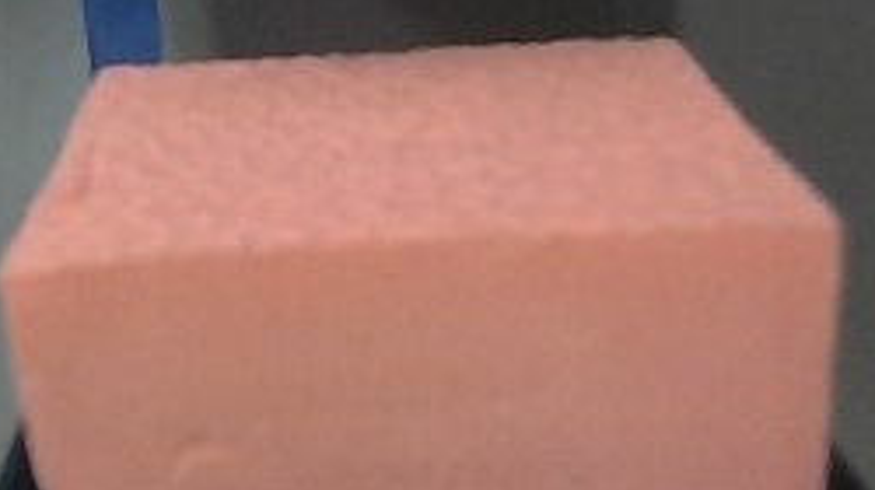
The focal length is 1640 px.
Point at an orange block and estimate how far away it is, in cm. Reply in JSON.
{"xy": [421, 362], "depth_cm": 11.4}
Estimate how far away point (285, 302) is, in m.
0.11
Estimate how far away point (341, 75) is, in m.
0.15
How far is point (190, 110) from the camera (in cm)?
14.3
